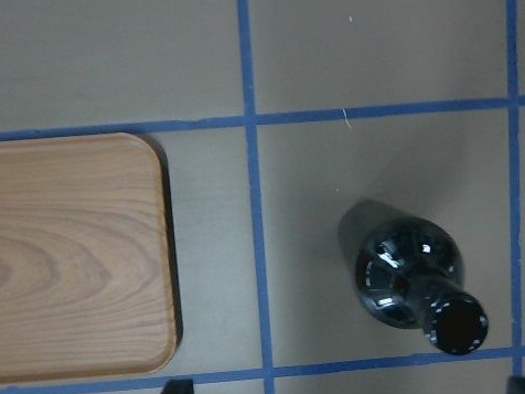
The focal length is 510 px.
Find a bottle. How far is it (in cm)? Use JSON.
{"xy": [406, 265], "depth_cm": 31.3}
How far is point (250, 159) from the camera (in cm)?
46.8
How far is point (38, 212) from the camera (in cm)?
46.5
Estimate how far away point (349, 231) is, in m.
0.478
